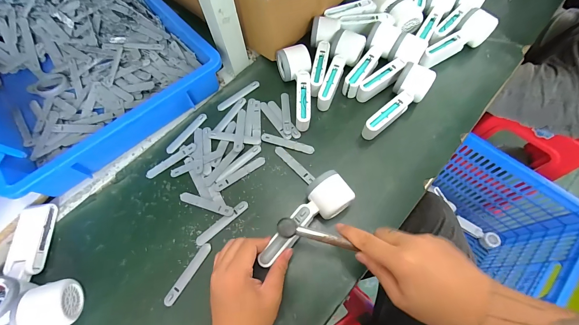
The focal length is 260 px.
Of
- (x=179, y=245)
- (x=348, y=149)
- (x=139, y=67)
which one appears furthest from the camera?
(x=139, y=67)

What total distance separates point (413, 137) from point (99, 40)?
665 mm

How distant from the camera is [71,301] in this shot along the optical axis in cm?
35.9

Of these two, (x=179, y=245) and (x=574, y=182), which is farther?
(x=574, y=182)

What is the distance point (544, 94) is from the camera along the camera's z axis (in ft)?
2.23

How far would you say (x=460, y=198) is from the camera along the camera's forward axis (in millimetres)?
1062

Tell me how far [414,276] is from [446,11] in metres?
0.54

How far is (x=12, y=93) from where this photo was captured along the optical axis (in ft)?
1.74

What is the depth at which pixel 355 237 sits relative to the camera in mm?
315

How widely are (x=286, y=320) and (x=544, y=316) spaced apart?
0.28 metres

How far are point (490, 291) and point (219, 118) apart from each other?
1.497 feet

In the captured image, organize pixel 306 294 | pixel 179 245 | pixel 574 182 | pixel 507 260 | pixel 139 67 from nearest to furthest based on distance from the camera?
pixel 306 294 → pixel 179 245 → pixel 139 67 → pixel 507 260 → pixel 574 182

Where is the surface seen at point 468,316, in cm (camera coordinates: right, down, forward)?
(16.8, 14.5, 24.7)

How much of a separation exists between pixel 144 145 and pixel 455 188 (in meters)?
1.09

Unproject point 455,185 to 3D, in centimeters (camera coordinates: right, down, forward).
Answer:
(65.5, 9.2, 103.7)

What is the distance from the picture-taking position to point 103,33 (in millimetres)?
561

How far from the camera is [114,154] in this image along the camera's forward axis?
46.3cm

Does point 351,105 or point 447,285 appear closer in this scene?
point 447,285

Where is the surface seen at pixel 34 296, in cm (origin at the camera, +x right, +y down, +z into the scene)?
(-33.2, 17.4, 34.0)

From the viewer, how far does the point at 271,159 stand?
0.46 m

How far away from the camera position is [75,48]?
55.4cm

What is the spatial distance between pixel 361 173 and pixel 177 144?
0.33 metres

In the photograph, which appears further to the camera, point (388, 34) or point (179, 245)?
point (388, 34)
